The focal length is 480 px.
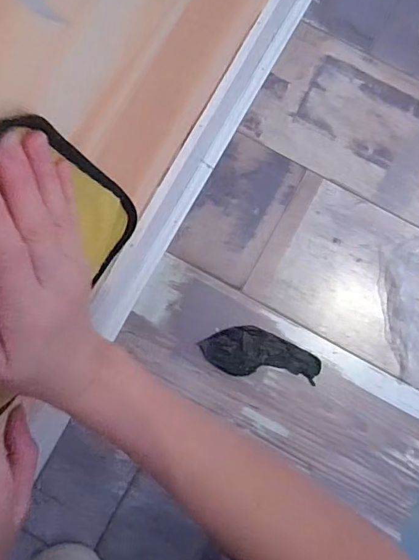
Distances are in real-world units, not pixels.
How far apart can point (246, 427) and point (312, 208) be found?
268mm

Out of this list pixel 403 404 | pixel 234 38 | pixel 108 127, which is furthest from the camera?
pixel 403 404

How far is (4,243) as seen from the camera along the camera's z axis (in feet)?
0.75

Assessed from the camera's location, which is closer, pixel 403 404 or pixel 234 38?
pixel 234 38

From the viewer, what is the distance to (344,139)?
58.8cm

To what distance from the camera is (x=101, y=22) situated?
238 millimetres

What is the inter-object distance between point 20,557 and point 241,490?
368 mm

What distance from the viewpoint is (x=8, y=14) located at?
17.8 centimetres

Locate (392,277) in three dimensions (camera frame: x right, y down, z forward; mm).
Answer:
(220, -3, 575)

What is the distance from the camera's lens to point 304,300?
57.7 cm

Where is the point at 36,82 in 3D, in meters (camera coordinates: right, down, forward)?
(-0.080, -0.091, 0.217)

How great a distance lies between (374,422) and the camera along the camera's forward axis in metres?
0.57

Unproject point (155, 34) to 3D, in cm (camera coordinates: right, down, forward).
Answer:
(-3.5, -15.8, 30.0)

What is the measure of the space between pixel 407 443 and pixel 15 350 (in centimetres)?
47.0

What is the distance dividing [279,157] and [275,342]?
0.23 meters

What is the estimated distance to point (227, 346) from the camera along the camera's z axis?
0.57 meters

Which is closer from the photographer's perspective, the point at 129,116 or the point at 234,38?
the point at 129,116

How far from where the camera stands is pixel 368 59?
592mm

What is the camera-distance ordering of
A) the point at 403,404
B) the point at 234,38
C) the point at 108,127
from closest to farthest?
the point at 108,127 < the point at 234,38 < the point at 403,404

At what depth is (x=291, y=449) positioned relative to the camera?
568 mm

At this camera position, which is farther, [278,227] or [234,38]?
[278,227]

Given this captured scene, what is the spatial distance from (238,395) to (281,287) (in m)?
0.14

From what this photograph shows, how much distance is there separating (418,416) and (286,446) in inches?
6.16
